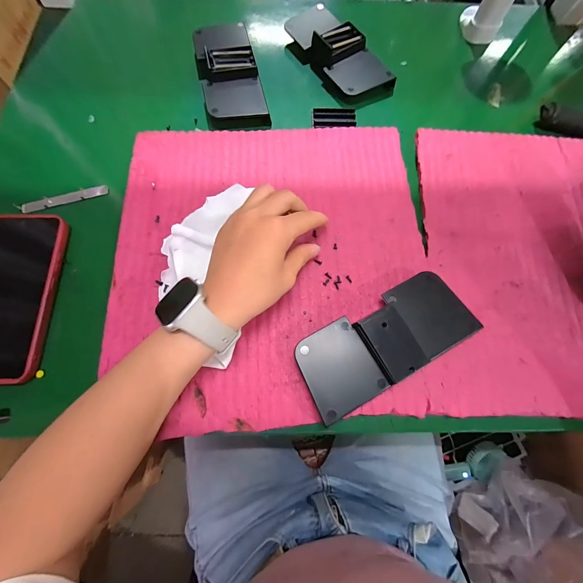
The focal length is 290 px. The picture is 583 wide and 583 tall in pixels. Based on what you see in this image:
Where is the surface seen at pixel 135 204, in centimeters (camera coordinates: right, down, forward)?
(-16.6, -9.2, 30.4)

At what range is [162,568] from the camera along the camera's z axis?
34.89 inches

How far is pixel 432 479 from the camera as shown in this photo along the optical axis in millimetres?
432

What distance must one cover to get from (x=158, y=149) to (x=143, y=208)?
80 mm

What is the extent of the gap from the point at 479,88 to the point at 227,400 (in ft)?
1.663

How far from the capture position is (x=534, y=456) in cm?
76.9

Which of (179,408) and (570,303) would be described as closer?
(179,408)

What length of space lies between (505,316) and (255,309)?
247 millimetres

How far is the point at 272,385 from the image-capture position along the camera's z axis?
0.846ft

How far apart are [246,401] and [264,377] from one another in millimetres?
25

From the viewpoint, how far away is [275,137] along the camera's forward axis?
0.343 metres

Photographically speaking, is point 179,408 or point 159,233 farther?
point 159,233

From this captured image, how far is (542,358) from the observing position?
0.272m

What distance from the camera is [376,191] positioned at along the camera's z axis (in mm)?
322

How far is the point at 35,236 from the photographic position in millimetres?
325

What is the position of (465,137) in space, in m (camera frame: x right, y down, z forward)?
(0.211, -0.187, 0.348)

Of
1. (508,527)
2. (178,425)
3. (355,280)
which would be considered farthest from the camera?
(508,527)

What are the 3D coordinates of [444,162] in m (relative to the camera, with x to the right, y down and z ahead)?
(0.180, -0.153, 0.338)

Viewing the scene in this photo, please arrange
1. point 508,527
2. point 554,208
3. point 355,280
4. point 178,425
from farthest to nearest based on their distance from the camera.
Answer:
point 508,527, point 554,208, point 355,280, point 178,425

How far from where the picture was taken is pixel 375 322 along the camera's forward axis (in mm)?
245

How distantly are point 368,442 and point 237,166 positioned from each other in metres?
0.449

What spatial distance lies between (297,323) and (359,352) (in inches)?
2.46

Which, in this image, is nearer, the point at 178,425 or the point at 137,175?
the point at 178,425
